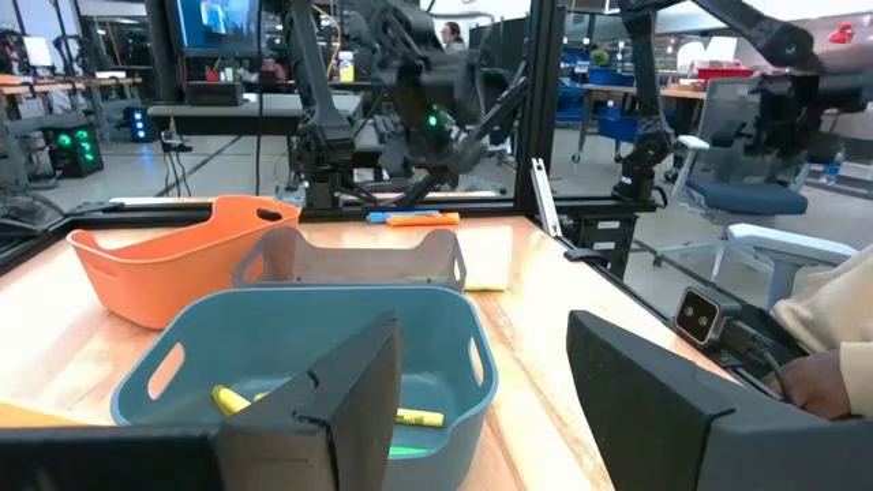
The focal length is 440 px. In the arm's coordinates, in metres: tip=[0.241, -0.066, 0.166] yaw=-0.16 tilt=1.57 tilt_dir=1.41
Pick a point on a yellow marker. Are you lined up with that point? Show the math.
Yellow marker: pixel (411, 416)
Spot straight below the gripper: below the image
Gap right in the image ≈ -0.025 m
Gap up in the image ≈ 0.162 m
Image right, in the arm's axes = (cos(yaw), sin(yaw)) = (cos(-0.16), sin(-0.16)) = (0.987, -0.159)
Image up, in the arm's axes = (-sin(yaw), cos(yaw)) = (0.159, 0.987)
Move = gap right × image right + gap up × image up = -0.025 × (0.987, -0.159) + 0.162 × (0.159, 0.987) = (0.001, 0.164) m
Target = tip + move = (0.241, -0.066) + (0.001, 0.164) = (0.242, 0.098) m
Distance to move = √(0.001² + 0.164²) = 0.164 m
Lined up (within 0.02 m)? 0.164 ≥ 0.02, so no
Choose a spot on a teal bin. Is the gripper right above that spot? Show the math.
Teal bin: pixel (253, 333)
Spot straight below the gripper: below the image
Gap right in the image ≈ -0.150 m
Gap up in the image ≈ 0.199 m
Image right, in the arm's axes = (cos(yaw), sin(yaw)) = (cos(-0.16), sin(-0.16)) = (0.987, -0.159)
Image up, in the arm's axes = (-sin(yaw), cos(yaw)) = (0.159, 0.987)
Move = gap right × image right + gap up × image up = -0.150 × (0.987, -0.159) + 0.199 × (0.159, 0.987) = (-0.116, 0.220) m
Target = tip + move = (0.241, -0.066) + (-0.116, 0.220) = (0.125, 0.154) m
Distance to move = √((-0.116)² + 0.220²) = 0.249 m
Lined up (within 0.02 m)? 0.249 ≥ 0.02, so no
